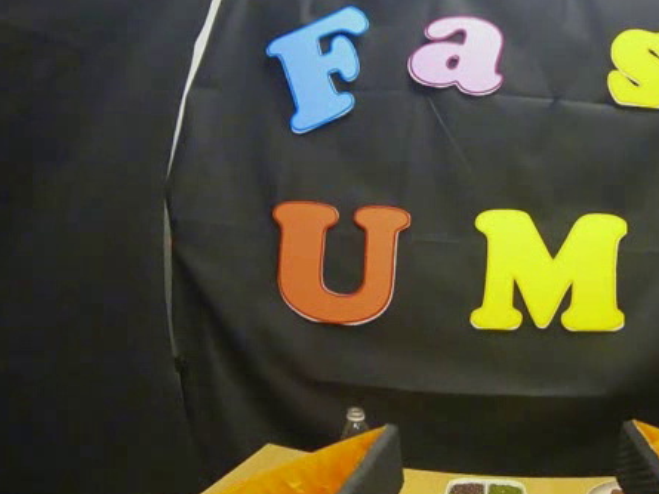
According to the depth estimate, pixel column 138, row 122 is 1042 millimetres from the camera.
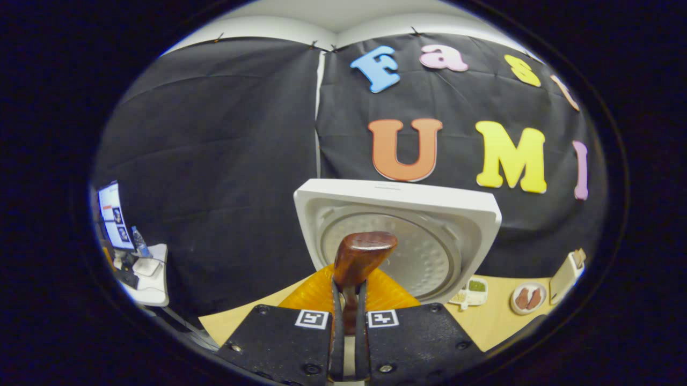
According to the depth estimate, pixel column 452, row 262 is 145 millimetres from the camera.
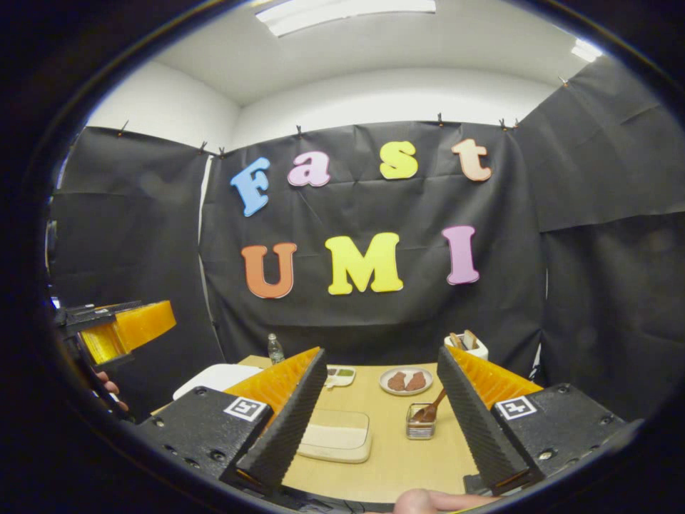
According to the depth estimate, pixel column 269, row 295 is 1130 millimetres from the camera.
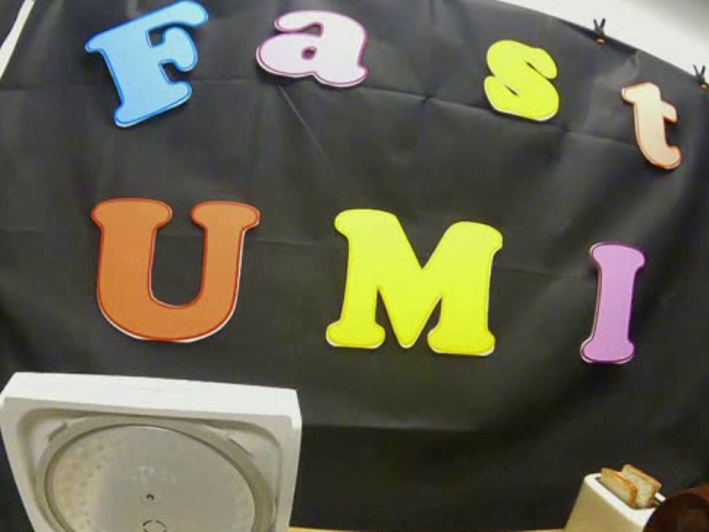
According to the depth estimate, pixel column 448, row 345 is 873 millimetres from the camera.
